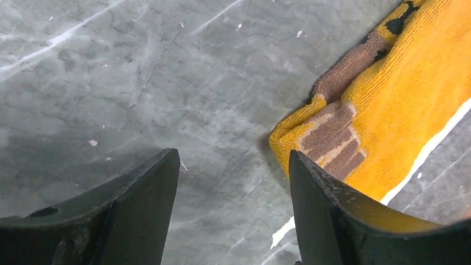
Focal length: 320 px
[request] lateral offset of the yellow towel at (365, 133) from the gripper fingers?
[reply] About 0.08 meters right.
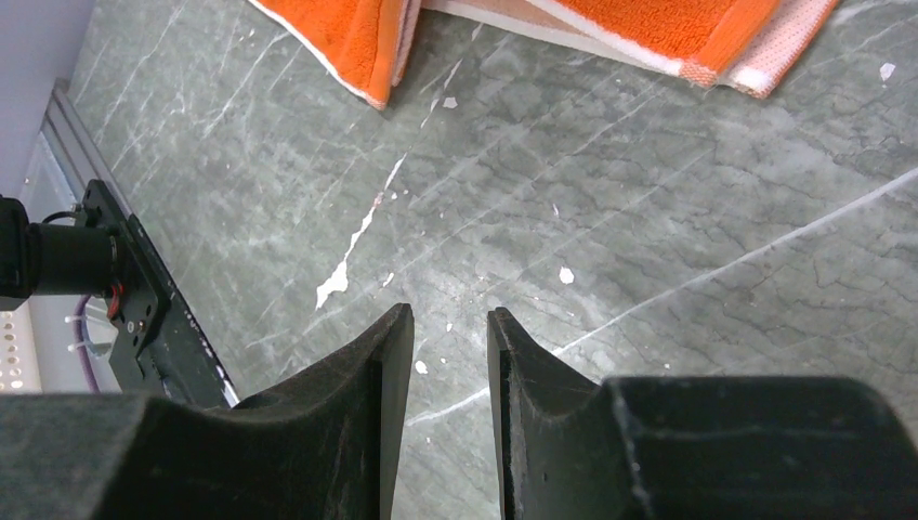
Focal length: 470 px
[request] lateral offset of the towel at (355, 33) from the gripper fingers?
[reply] About 0.06 meters left.
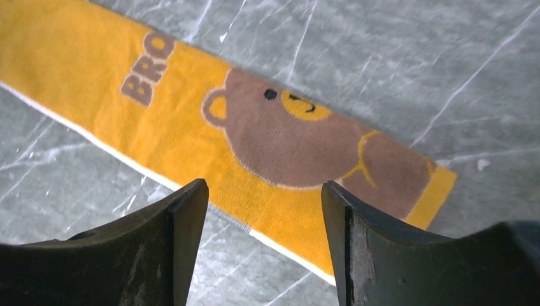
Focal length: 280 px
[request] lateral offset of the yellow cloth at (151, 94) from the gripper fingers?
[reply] About 0.12 meters left.
